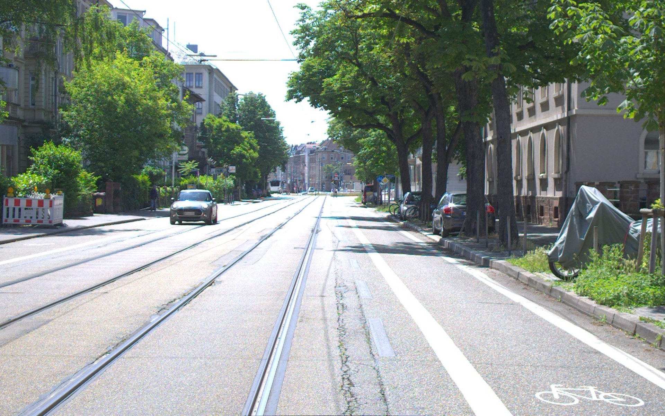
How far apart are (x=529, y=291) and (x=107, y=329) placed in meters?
8.50

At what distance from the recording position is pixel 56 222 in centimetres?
4175

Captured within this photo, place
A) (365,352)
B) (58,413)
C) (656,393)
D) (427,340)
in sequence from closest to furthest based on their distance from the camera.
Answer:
(58,413)
(656,393)
(365,352)
(427,340)

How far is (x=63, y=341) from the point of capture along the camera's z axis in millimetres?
11693

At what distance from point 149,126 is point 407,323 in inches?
2179

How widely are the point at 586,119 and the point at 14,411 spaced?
34.8m

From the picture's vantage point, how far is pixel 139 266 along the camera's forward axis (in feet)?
74.3

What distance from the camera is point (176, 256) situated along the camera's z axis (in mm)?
26429

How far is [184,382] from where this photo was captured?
30.6 ft

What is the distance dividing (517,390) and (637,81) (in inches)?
293

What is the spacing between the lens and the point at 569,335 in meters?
13.0

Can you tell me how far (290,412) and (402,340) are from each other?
390 centimetres

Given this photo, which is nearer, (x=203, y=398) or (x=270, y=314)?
(x=203, y=398)

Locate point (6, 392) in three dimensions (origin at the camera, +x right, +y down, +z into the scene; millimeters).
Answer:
(-2404, 1394, 8810)

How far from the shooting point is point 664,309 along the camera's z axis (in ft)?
48.4

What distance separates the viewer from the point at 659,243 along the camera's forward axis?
646 inches

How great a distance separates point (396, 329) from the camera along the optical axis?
1303 cm

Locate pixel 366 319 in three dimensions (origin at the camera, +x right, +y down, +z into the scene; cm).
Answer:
(43, 135, 1392)

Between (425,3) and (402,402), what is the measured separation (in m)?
26.8

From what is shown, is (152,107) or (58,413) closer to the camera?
(58,413)

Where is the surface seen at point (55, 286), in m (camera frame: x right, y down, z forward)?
(-4.17, 1.24, 18.04)

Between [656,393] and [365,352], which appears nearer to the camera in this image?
[656,393]

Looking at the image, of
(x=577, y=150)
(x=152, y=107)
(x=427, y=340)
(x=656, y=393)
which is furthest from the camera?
(x=152, y=107)
